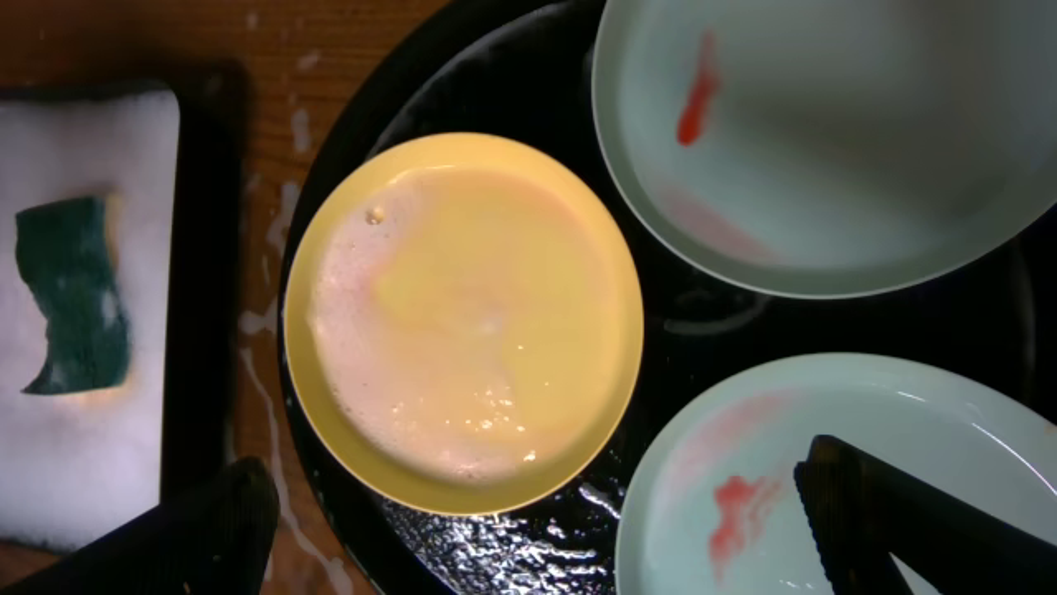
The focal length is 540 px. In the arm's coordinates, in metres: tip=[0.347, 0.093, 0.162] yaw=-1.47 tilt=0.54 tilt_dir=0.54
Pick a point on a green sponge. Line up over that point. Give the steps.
Green sponge: at (60, 248)
Spot straight below the gripper: (610, 390)
Offset right in the image ≈ -0.317 m
Offset up in the image ≈ 0.074 m
Image right, in the arm's axes = (cos(yaw), sin(yaw)) = (cos(-1.47), sin(-1.47)) = (0.101, -0.995)
Image up, in the arm's axes = (-sin(yaw), cos(yaw)) = (0.995, 0.101)
Move = offset right × image right + offset up × image up = -0.317 × (0.101, -0.995) + 0.074 × (0.995, 0.101) = (0.042, 0.323) m
New position = tip + move = (0.347, 0.093) + (0.042, 0.323) = (0.389, 0.416) m
Distance to move = √(0.042² + 0.323²) = 0.326 m
Lined up already (within 0.02 m)? 0.326 ≥ 0.02, so no
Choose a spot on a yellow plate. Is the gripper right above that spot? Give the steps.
Yellow plate: at (479, 151)
Spot straight below the gripper: (610, 390)
Offset right in the image ≈ -0.061 m
Offset up in the image ≈ 0.115 m
Image right, in the arm's axes = (cos(yaw), sin(yaw)) = (cos(-1.47), sin(-1.47)) = (0.101, -0.995)
Image up, in the arm's axes = (-sin(yaw), cos(yaw)) = (0.995, 0.101)
Move = offset right × image right + offset up × image up = -0.061 × (0.101, -0.995) + 0.115 × (0.995, 0.101) = (0.108, 0.072) m
New position = tip + move = (0.347, 0.093) + (0.108, 0.072) = (0.455, 0.165) m
Distance to move = √(0.108² + 0.072²) = 0.130 m
Lined up (within 0.02 m)? 0.130 ≥ 0.02, so no
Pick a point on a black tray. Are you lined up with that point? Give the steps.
Black tray: at (963, 323)
Spot straight below the gripper: (610, 390)
Offset right in the image ≈ 0.144 m
Offset up in the image ≈ 0.031 m
Image right, in the arm's axes = (cos(yaw), sin(yaw)) = (cos(-1.47), sin(-1.47)) = (0.101, -0.995)
Image up, in the arm's axes = (-sin(yaw), cos(yaw)) = (0.995, 0.101)
Move = offset right × image right + offset up × image up = 0.144 × (0.101, -0.995) + 0.031 × (0.995, 0.101) = (0.045, -0.140) m
New position = tip + move = (0.347, 0.093) + (0.045, -0.140) = (0.392, -0.047) m
Distance to move = √(0.045² + (-0.140)²) = 0.147 m
Lined up (within 0.02 m)? 0.147 ≥ 0.02, so no
